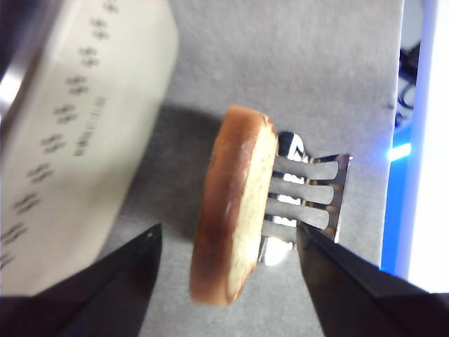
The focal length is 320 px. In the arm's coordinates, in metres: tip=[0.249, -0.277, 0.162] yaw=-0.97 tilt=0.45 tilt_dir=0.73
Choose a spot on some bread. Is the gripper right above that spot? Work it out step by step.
Bread: pixel (245, 147)
Where the gripper would land: (234, 240)
Error right in the image: about 0.005 m
Error up in the image: about 0.041 m
Image right, in the arm's axes = (cos(yaw), sin(yaw)) = (cos(-0.97), sin(-0.97)) = (0.565, -0.825)
Image up, in the arm's axes = (-sin(yaw), cos(yaw)) = (0.825, 0.565)
Move = error right * image right + error up * image up = 0.005 * (0.565, -0.825) + 0.041 * (0.825, 0.565) = (0.037, 0.019) m
Goal = tip + move = (0.249, -0.277) + (0.037, 0.019) = (0.286, -0.258) m
Length of the move = sqrt(0.037^2 + 0.019^2) = 0.042 m
Lined up (within 0.02 m)? 0.042 >= 0.02, so no
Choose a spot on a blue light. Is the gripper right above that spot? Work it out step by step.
Blue light: pixel (393, 156)
Where the gripper would land: (234, 240)
Error right in the image: about 0.137 m
Error up in the image: about 0.054 m
Image right, in the arm's axes = (cos(yaw), sin(yaw)) = (cos(-0.97), sin(-0.97)) = (0.565, -0.825)
Image up, in the arm's axes = (-sin(yaw), cos(yaw)) = (0.825, 0.565)
Move = error right * image right + error up * image up = 0.137 * (0.565, -0.825) + 0.054 * (0.825, 0.565) = (0.122, -0.083) m
Goal = tip + move = (0.249, -0.277) + (0.122, -0.083) = (0.371, -0.360) m
Length of the move = sqrt(0.122^2 + (-0.083)^2) = 0.148 m
Lined up (within 0.02 m)? 0.148 >= 0.02, so no
